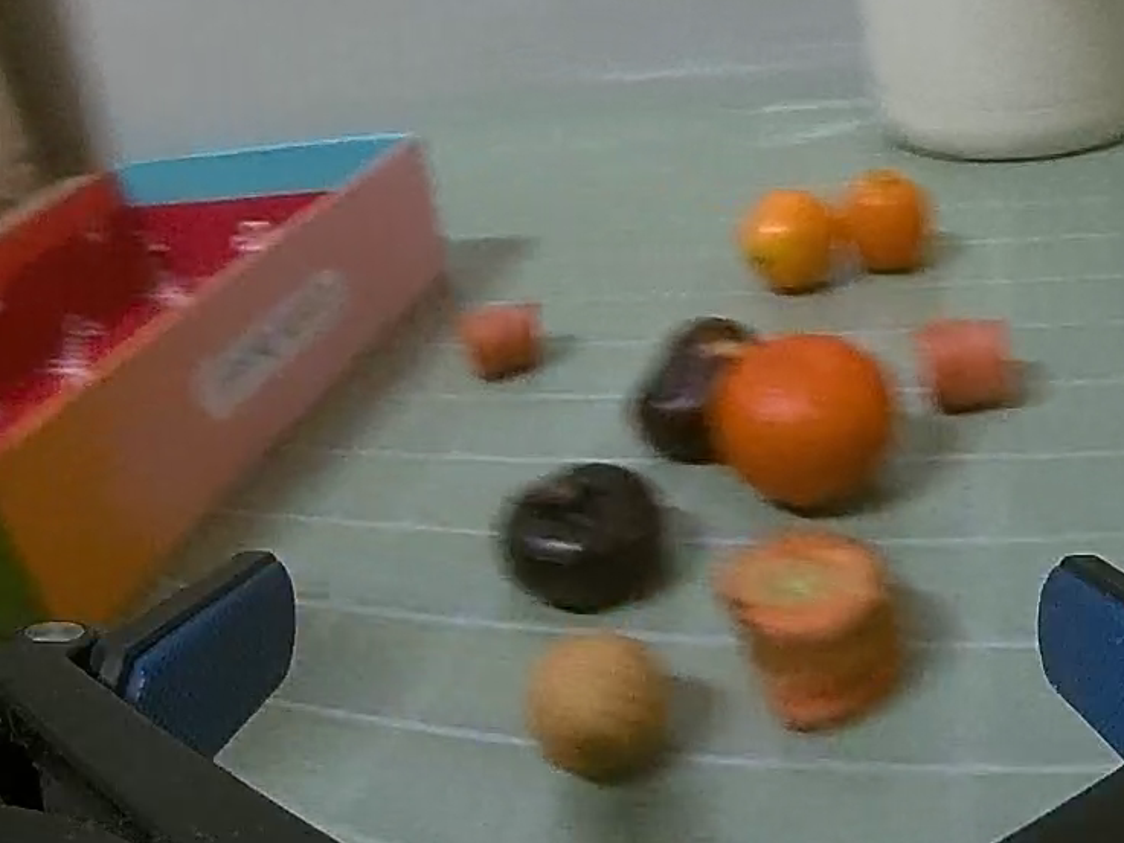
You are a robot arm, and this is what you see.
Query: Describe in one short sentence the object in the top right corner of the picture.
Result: It is a pale, off-white, rounded container-like object, only partly in view.
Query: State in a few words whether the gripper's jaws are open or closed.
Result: Open, with a wide gap
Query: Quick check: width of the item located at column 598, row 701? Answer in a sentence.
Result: Edge to edge, the item located at column 598, row 701 spans 26mm.
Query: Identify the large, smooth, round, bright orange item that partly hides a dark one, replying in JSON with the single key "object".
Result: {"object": "orange fruit"}
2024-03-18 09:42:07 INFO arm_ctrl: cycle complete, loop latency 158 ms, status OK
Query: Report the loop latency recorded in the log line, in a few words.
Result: 158 ms
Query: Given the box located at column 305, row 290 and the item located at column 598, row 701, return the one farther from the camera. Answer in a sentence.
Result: Checking the box located at column 305, row 290 against the item located at column 598, row 701, the farther from the camera turns out to be the box.
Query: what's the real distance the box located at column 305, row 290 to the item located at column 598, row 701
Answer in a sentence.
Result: The actual distance between the box located at column 305, row 290 and the item located at column 598, row 701 is close to 203mm.
